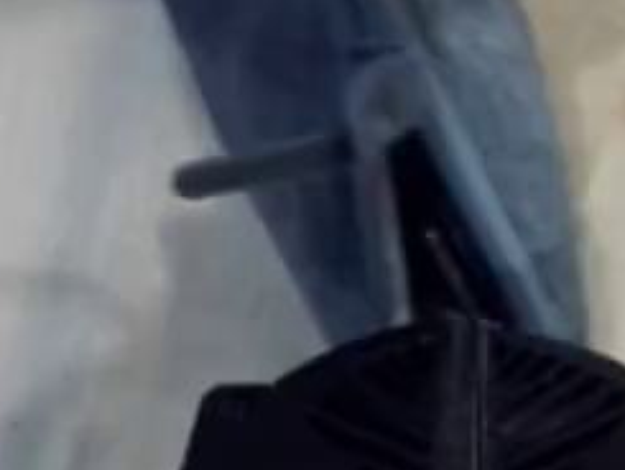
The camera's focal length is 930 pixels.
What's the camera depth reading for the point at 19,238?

Roughly 307 millimeters.

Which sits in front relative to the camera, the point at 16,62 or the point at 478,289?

The point at 478,289.

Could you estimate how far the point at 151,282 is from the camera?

Roughly 314 millimeters.

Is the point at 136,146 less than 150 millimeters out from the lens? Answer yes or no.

No.

